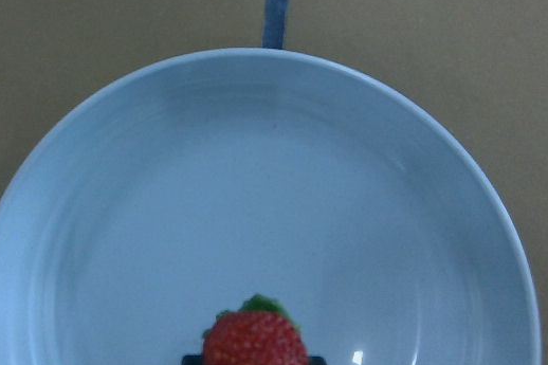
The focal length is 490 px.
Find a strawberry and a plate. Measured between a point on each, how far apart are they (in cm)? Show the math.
Strawberry: pixel (254, 341), depth ≈ 13.5 cm
Plate: pixel (221, 177), depth ≈ 20.1 cm
Difference across the image ≈ 3.8 cm
Depth difference = 20.1 − 13.5 = 6.6 cm
Straight-line distance = √(difference across the image² + depth difference²) = √(3.8² + 6.6²) = 7.6 cm
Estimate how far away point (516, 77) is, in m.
0.199
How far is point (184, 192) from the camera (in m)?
0.201
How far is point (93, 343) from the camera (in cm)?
19.8
